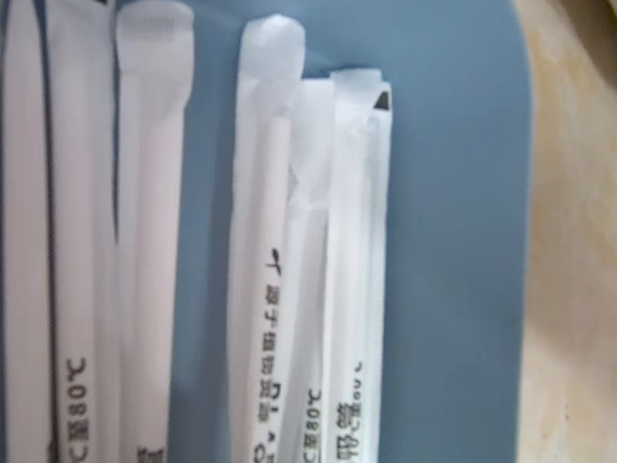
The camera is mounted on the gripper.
Question: Please tell me the depth of the spot at pixel (219, 38) as seen from the camera.
[A] 6.0 cm
[B] 11.2 cm
[C] 20.8 cm
Answer: B

Question: Could you estimate how far the blue floor located at (453, 305) is from the camera?
[A] 25.0 cm
[B] 47.1 cm
[C] 88.7 cm
[D] 13.2 cm
Answer: D

Question: How far away from the viewer does the spot at pixel (448, 454) sit?
[A] 34.8 cm
[B] 21.3 cm
[C] 13.1 cm
Answer: C

